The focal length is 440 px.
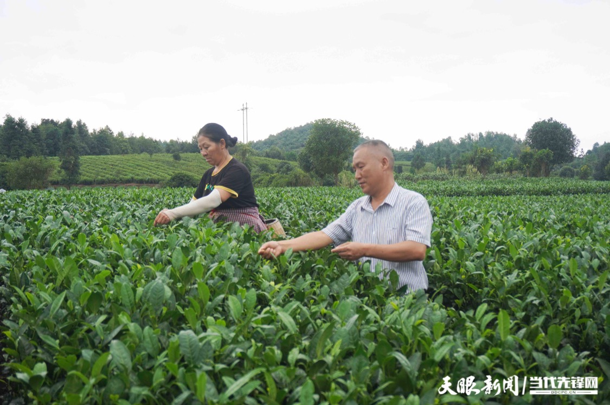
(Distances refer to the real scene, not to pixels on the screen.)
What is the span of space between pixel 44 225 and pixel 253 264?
241 centimetres

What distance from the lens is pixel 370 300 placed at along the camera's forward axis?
230cm

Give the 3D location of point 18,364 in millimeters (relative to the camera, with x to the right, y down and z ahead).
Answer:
(-1014, 574, 1555)

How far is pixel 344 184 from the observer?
120ft

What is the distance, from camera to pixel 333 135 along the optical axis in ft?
154

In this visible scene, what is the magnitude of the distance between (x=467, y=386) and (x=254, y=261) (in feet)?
5.66

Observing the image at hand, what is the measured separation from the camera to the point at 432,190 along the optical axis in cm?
2203

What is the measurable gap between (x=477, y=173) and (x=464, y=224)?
151 ft

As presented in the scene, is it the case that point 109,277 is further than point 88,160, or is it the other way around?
point 88,160

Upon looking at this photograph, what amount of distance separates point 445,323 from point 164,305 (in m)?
1.33

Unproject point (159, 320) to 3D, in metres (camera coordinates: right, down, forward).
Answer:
(-0.65, 0.53, 1.97)

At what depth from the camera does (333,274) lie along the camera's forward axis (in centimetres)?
270

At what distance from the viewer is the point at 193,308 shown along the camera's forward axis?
202 cm

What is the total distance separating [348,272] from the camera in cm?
269

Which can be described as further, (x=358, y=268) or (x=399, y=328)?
(x=358, y=268)

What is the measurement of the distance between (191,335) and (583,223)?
212 inches

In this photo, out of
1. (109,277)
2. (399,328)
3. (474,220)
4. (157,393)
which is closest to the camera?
(157,393)

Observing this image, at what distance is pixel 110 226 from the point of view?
4.27 metres

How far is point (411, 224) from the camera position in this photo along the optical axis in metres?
2.87

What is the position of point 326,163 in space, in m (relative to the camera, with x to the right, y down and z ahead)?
(2.32, -4.17, 46.94)

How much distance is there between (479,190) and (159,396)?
77.8 ft

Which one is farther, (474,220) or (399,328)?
(474,220)

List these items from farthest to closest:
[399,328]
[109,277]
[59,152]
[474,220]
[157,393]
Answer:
[59,152] → [474,220] → [109,277] → [399,328] → [157,393]
